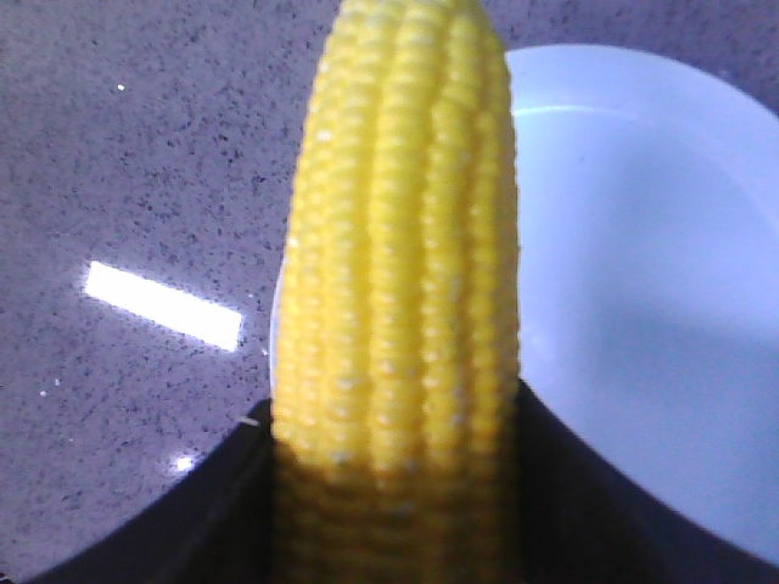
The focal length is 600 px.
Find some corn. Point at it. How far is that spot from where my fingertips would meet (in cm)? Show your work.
Where the fingertips would meet: pixel (401, 442), depth ≈ 11.7 cm
Corn: pixel (393, 402), depth ≈ 8.4 cm
Ahead = object depth - fingertip depth = 8.4 - 11.7 = -3.3 cm
Right of the fingertips ≈ -0.2 cm
Down from the fingertips ≈ -1.4 cm
Straight-line distance = sqrt(ahead^2 + right^2 + down^2) = sqrt((-3.3)^2 + (-0.2)^2 + (-1.4)^2) = 3.6 cm
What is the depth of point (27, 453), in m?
0.320
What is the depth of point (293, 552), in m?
0.067
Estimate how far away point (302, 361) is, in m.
0.091
